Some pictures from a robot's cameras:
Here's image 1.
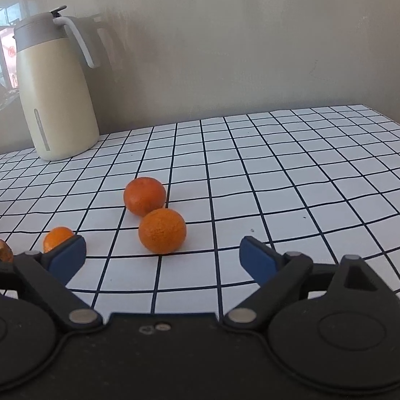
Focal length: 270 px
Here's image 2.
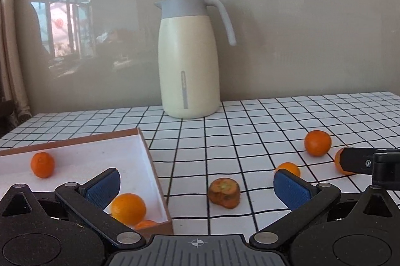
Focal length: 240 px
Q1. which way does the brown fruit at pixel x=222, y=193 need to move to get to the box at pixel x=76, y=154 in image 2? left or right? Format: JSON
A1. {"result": "left"}

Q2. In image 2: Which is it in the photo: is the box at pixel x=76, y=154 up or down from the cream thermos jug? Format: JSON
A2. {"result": "down"}

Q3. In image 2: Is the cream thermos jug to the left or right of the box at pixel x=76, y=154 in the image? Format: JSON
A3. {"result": "right"}

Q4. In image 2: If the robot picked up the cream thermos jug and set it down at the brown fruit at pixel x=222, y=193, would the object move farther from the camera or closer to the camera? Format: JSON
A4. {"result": "closer"}

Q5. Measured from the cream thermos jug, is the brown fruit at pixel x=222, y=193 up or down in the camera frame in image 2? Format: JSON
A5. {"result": "down"}

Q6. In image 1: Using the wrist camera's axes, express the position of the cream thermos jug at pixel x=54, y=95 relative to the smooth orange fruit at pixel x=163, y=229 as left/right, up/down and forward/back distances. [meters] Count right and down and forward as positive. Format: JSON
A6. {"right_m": -0.187, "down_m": -0.180, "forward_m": 0.213}

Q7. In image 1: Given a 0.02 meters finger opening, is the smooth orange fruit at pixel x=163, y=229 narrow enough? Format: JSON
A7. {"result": false}

